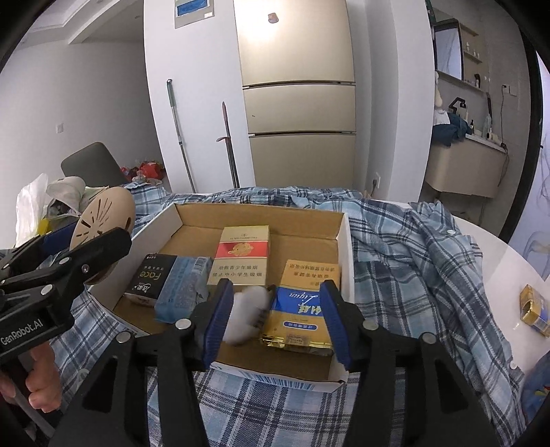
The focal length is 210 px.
1. If I'm looking through this camera, how far away is point column 143, row 149? Reply in plain English.
Looks like 2611 millimeters.
2. Compute the depth of point column 336, row 90 in camera coordinates. Reply in plain English.
I'd estimate 774 millimeters.
3. From the camera, how far is point column 382, row 308? Reply in plain English.
Point column 382, row 308 sits about 168 millimeters away.
4. Does the camera see point column 245, row 348 at a greater distance than point column 218, row 139?
nope
5. Work out how far point column 393, row 245 is from the camera's viewpoint. Reply in plain English.
Looks like 222 millimeters.
6. Estimate the camera's range to point column 411, row 320. Reply in plain English.
It's 152 millimeters away.
